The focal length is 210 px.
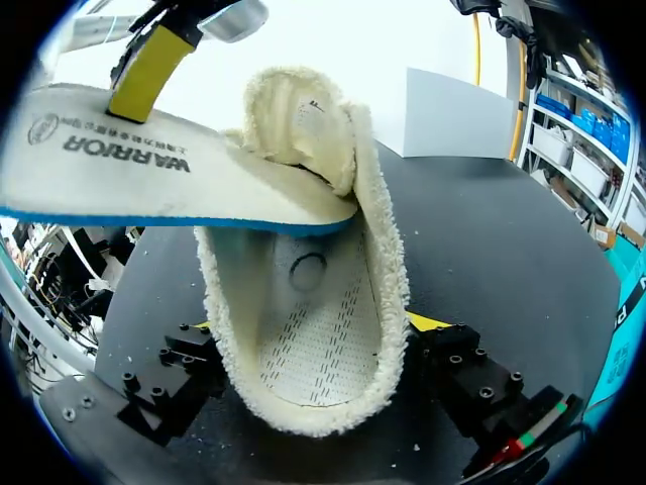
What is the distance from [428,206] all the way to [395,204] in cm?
3.6

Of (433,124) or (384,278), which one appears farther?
(433,124)

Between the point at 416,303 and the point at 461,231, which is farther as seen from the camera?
the point at 461,231

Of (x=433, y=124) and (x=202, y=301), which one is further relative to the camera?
(x=433, y=124)

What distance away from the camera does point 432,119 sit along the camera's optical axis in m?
0.254

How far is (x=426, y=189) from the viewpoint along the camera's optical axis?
8.70 inches

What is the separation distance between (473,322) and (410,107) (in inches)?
10.86

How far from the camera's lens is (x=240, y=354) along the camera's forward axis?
0.211 feet

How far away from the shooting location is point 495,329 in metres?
0.096

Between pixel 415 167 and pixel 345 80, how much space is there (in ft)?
1.073

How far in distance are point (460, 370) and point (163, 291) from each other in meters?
0.201

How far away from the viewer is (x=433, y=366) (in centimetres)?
6.2

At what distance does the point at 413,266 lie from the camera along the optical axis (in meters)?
0.144

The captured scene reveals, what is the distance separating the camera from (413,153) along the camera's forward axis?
0.290m

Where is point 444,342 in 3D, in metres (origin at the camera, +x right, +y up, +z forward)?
(0.045, -0.038, 0.065)

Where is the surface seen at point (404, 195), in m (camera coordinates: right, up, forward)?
(0.085, 0.048, 0.214)

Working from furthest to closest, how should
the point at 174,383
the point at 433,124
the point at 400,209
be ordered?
the point at 433,124, the point at 400,209, the point at 174,383

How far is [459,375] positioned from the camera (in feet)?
0.170

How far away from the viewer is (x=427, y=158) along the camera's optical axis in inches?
11.51

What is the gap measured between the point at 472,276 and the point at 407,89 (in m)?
0.250

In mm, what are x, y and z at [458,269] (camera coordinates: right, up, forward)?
(101, -22, 137)

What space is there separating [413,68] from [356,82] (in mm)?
193

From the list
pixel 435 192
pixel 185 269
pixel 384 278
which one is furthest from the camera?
pixel 435 192
